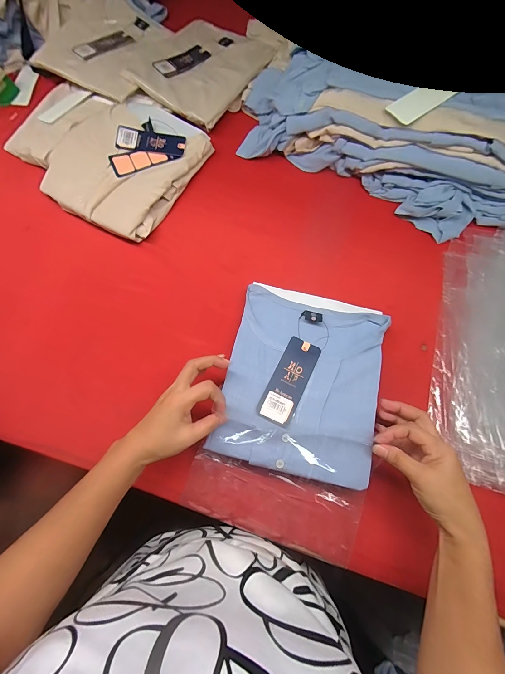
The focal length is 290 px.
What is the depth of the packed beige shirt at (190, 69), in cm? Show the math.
Endpoints: (253, 38), (187, 120)
Real span ≈ 22.0 cm
Span in the image = √((253 - 187)² + (120 - 38)²) = 105 px
Depth = focal length · real span / span in the image = 290 · 22.0 / 105 = 60.8 cm
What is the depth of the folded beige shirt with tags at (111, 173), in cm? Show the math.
Endpoints: (198, 132), (118, 236)
Real span ≈ 24.3 cm
Span in the image = √((198 - 118)² + (236 - 132)²) = 131 px
Depth = focal length · real span / span in the image = 290 · 24.3 / 131 = 53.8 cm
